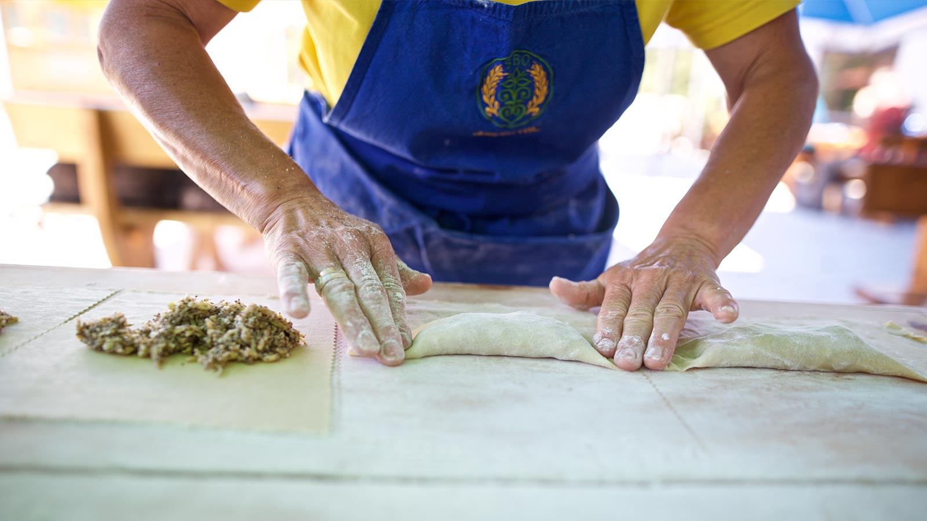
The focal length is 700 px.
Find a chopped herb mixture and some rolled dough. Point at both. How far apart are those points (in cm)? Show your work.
Chopped herb mixture: at (197, 334), depth: about 53.2 cm
Rolled dough: at (504, 337), depth: about 56.8 cm
Gap in the image plane: about 23.6 cm
Depth gap = 56.8 - 53.2 = 3.6 cm
Distance = sqrt(gap in the image plane^2 + depth gap^2) = sqrt(23.6^2 + 3.6^2) = 23.9 cm
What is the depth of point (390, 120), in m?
0.675
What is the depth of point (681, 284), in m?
0.626
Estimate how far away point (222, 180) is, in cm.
61.2
